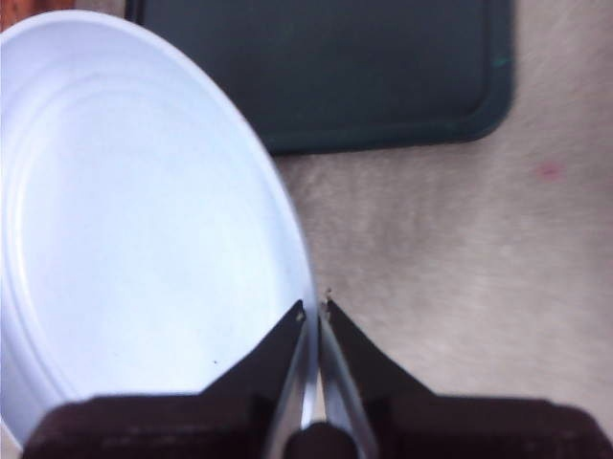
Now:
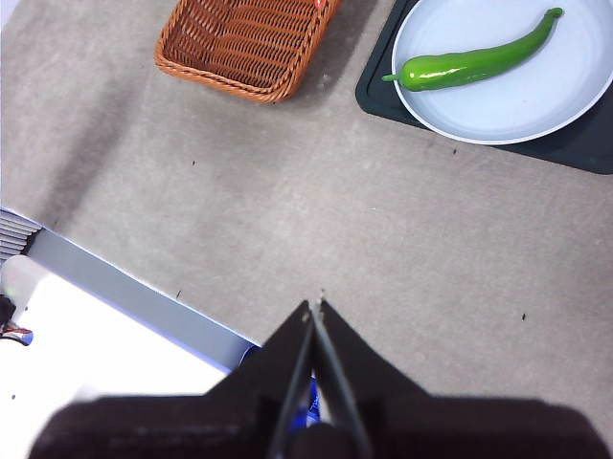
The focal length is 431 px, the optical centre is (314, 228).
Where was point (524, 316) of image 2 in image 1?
hidden
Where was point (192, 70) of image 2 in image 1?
out of view
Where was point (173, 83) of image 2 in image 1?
out of view
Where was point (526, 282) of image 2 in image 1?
[427, 348]
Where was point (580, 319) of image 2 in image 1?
[524, 385]
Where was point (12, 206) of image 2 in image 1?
out of view
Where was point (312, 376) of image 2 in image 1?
on the gripper
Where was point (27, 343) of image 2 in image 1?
out of view
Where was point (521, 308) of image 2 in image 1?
hidden
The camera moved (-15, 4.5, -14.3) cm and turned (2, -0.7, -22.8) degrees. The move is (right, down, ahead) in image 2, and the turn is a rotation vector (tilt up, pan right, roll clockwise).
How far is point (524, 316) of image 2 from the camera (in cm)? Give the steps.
Match in image 1: hidden, so can't triangulate
Depth by eye ~ 36.6 cm
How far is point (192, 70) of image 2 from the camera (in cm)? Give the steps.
Match in image 1: out of view, so can't triangulate
Depth by eye ~ 46.9 cm
